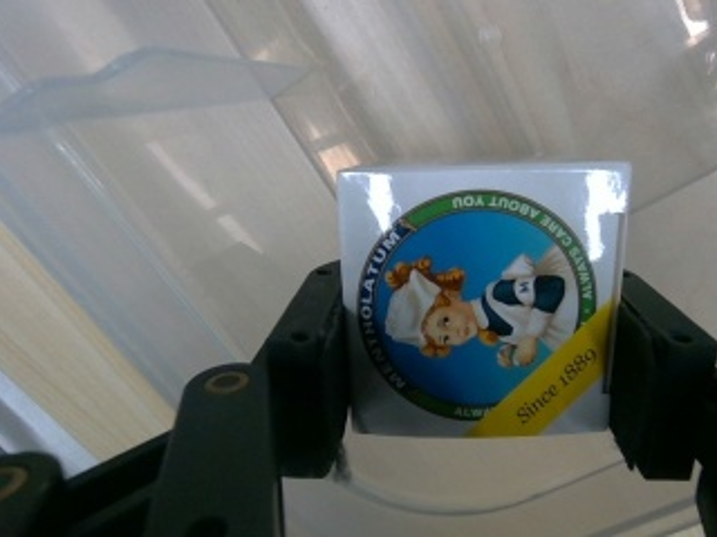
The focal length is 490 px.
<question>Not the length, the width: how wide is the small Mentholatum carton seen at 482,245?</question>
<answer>Approx. 4.6 cm.</answer>
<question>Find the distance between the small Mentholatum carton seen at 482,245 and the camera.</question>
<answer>Approx. 7.9 cm.</answer>
